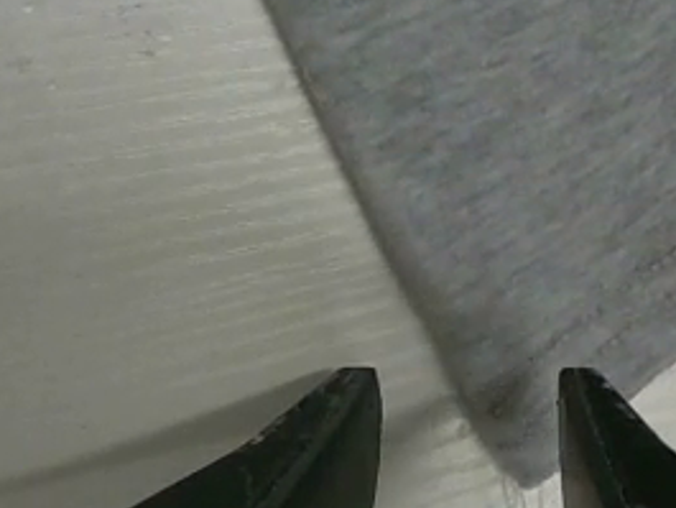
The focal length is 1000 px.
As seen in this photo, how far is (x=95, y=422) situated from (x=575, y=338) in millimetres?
77

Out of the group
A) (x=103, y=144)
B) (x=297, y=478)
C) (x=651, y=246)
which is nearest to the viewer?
(x=297, y=478)

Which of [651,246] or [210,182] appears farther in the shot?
[651,246]

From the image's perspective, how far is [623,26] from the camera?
0.519ft

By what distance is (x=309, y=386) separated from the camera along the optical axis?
0.153 meters

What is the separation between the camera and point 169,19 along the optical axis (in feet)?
0.453

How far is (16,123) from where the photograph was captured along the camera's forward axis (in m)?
0.135

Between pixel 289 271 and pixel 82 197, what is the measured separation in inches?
1.18

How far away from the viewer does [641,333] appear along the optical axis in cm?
16.9

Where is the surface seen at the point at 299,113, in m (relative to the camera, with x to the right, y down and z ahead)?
(-0.005, -0.020, 0.145)

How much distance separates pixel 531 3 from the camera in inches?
6.02

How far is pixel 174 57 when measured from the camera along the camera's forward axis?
0.139 meters

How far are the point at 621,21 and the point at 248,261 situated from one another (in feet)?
0.234

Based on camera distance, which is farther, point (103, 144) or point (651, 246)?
point (651, 246)

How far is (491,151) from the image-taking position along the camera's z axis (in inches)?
6.10

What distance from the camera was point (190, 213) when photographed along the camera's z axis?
14.3cm

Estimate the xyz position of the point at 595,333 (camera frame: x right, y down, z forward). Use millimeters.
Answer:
(44, 14, 166)

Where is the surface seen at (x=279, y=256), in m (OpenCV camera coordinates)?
(-0.008, 0.000, 0.148)

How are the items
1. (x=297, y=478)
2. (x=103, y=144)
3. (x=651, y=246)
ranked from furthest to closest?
(x=651, y=246) → (x=103, y=144) → (x=297, y=478)

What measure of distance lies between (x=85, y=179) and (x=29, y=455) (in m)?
0.038

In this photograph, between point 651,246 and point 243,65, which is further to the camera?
point 651,246

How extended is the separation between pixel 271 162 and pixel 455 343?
4.1cm
